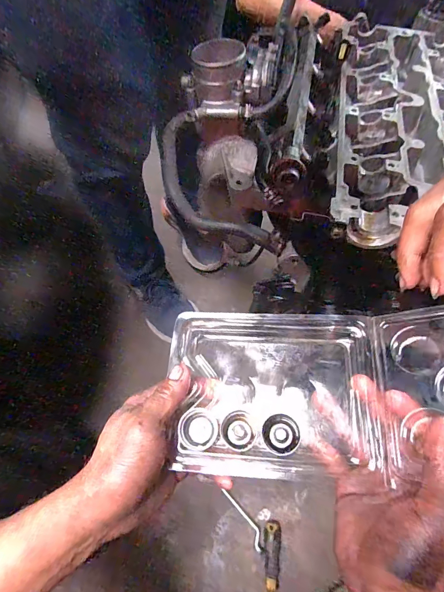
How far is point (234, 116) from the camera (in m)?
0.38
